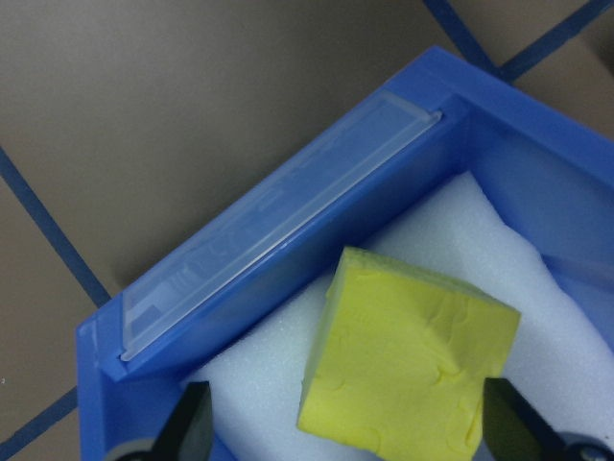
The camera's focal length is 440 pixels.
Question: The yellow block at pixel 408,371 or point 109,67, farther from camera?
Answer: I'd go with point 109,67.

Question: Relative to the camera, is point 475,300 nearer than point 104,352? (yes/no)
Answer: Yes.

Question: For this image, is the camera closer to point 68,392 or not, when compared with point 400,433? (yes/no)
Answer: No.

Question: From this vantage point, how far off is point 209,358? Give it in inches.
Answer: I'd say 8.4 inches.

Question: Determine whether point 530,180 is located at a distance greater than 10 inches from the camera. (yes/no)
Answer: No.

